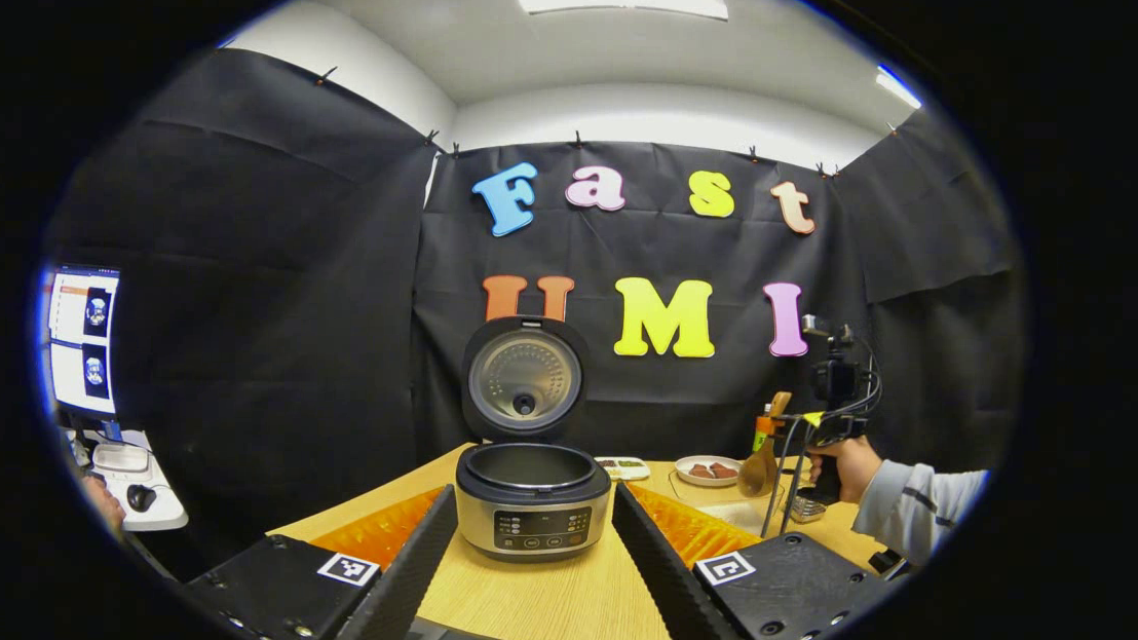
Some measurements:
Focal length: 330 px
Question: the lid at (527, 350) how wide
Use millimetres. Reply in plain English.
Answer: The estimated width of the lid at (527, 350) is 189 mm.

